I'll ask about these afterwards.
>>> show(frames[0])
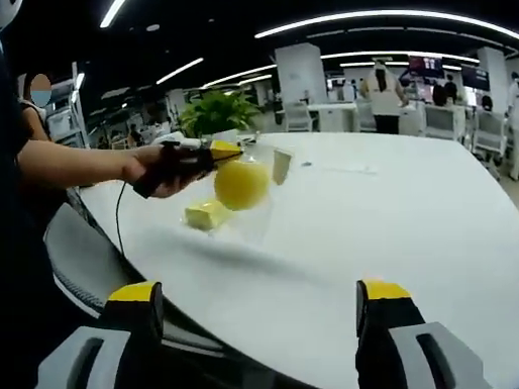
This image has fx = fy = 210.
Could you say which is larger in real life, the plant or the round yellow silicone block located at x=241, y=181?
the plant
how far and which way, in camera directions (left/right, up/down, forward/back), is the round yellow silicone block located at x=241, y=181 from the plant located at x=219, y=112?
147mm to the right, then 331mm down, then 587mm back
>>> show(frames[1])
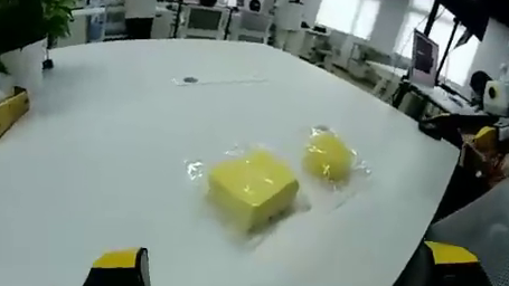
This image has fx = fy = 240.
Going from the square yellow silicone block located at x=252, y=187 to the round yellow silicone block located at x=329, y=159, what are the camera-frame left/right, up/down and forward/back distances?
101mm to the right, then 22mm up, then 96mm forward
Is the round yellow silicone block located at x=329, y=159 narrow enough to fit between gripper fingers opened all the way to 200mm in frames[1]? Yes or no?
yes
